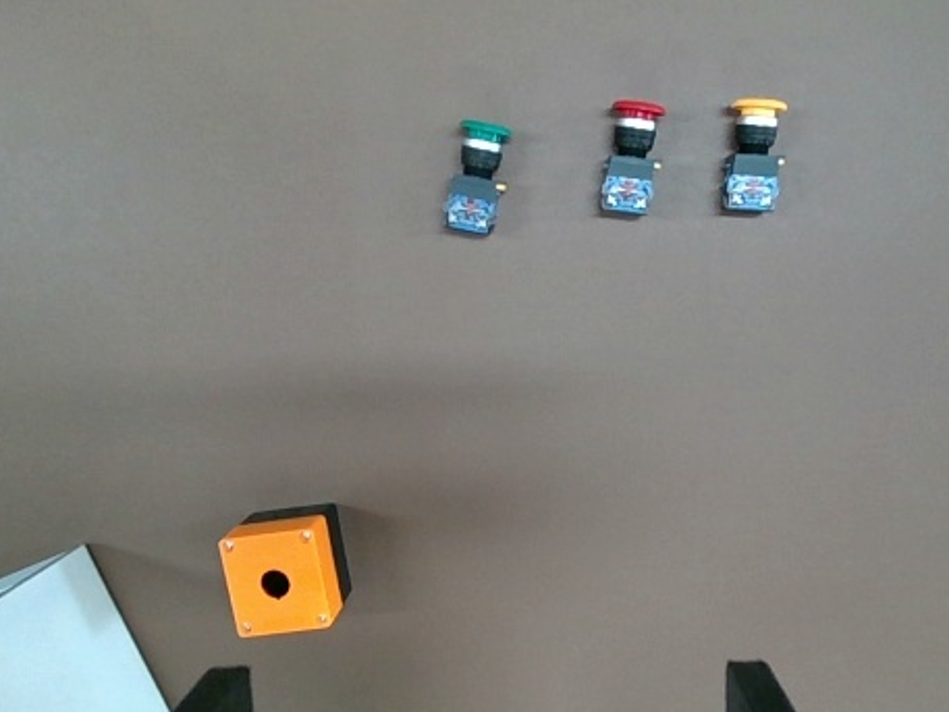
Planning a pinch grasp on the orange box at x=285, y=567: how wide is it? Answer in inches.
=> 3.4
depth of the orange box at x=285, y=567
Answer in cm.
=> 58.7
